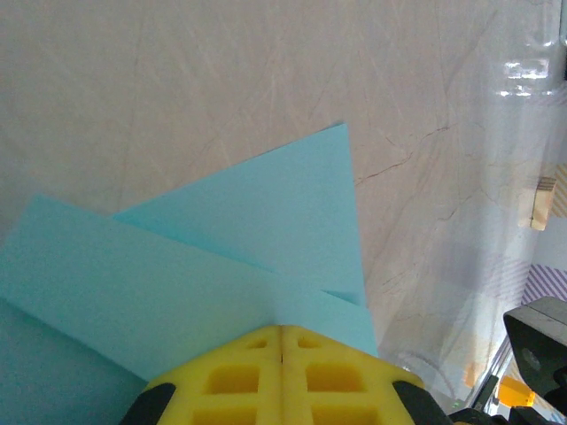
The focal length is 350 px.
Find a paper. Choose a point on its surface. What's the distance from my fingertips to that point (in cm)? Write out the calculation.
Where the fingertips would meet: pixel (281, 345), depth ≈ 9.3 cm
Paper: pixel (151, 300), depth ≈ 6.3 cm
Ahead = object depth − fingertip depth = 6.3 − 9.3 = -3.0 cm
Right of the fingertips ≈ -2.4 cm
Down from the fingertips ≈ -1.9 cm
Distance = √(ahead² + right² + down²) = √((-3.0)² + (-2.4)² + (-1.9)²) = 4.3 cm
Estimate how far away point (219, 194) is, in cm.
7.1
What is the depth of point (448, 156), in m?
0.164
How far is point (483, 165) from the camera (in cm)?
21.2
